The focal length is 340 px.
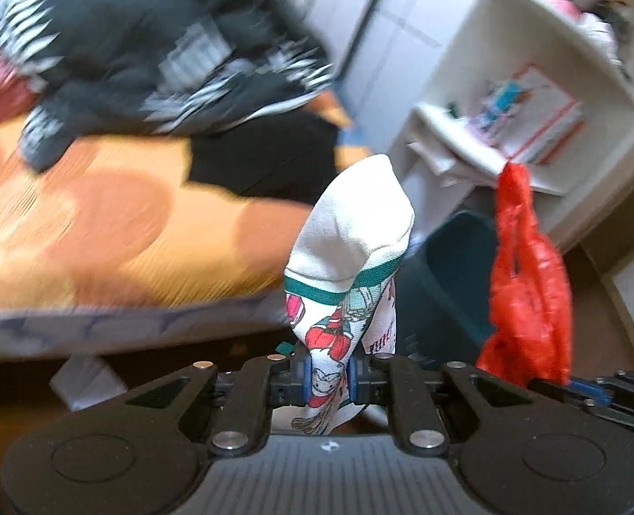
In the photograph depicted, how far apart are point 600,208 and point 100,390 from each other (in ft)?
4.781

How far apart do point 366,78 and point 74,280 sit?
1092 millimetres

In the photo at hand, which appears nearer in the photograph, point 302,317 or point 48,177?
point 302,317

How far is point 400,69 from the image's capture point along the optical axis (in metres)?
0.889

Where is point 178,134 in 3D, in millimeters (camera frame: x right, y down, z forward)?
(-206, -181, 443)

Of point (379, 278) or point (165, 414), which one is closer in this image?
point (165, 414)

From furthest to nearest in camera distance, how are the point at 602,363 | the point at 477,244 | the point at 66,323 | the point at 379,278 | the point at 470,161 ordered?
the point at 602,363, the point at 470,161, the point at 477,244, the point at 66,323, the point at 379,278

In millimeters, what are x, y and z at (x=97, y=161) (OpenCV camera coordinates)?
(-306, -133, 379)

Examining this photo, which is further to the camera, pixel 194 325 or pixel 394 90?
pixel 394 90

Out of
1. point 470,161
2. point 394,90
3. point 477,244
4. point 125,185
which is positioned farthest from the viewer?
point 394,90

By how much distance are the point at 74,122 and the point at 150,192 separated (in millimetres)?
195

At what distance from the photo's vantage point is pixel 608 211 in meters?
0.802

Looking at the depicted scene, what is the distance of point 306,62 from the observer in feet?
1.694

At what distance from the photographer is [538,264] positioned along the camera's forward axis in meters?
0.197

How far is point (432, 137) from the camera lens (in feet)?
2.661

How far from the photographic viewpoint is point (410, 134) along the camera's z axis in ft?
2.830

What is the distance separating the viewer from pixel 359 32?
3.386ft

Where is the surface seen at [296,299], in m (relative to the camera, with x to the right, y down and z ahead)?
(-0.007, 0.015, 0.117)

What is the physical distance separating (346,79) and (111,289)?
115.9cm

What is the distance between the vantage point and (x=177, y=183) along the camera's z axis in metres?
0.407

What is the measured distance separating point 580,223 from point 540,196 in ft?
0.576

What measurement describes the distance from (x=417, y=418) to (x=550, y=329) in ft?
0.592

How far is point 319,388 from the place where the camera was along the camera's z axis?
0.366 feet
